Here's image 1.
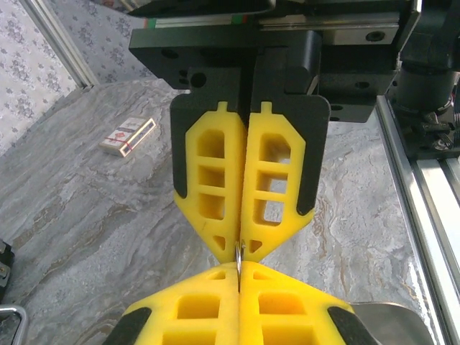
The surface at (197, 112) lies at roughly 100 mm from the camera.
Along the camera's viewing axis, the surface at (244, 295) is 69 mm out.
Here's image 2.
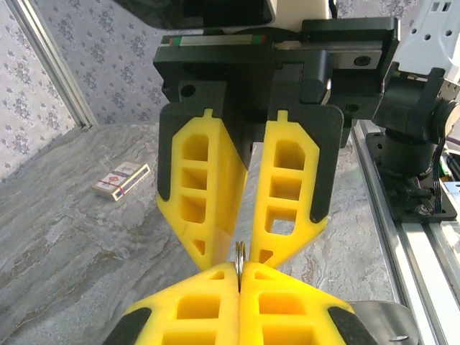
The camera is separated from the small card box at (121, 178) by 498 mm.
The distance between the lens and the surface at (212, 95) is 110 mm.
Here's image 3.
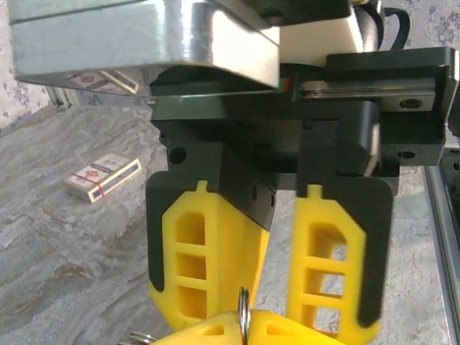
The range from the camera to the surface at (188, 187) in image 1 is 107 mm.
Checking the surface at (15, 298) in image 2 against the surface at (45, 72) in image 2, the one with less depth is the surface at (15, 298) in image 2.
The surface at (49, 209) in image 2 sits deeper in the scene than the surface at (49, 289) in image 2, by 139 mm.
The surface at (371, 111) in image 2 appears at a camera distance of 124 mm.
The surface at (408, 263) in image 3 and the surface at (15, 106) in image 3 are 764 mm apart.
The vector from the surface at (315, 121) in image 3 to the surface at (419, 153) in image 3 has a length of 42 mm.
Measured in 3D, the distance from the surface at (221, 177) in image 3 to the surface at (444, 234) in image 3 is 340 mm.
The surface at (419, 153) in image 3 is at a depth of 125 mm.
